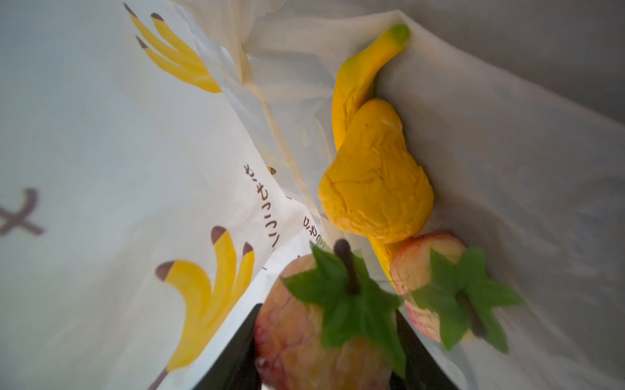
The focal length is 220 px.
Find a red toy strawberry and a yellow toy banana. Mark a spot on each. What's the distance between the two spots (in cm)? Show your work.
Red toy strawberry: at (297, 351), depth: about 6.5 cm
Yellow toy banana: at (358, 67), depth: about 11.9 cm
Difference across the image: about 11.1 cm
Depth difference = 11.9 - 6.5 = 5.4 cm
Total distance = sqrt(difference across the image^2 + depth difference^2) = sqrt(11.1^2 + 5.4^2) = 12.3 cm
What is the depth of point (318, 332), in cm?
6.7
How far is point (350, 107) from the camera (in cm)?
13.7
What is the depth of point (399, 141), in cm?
12.4
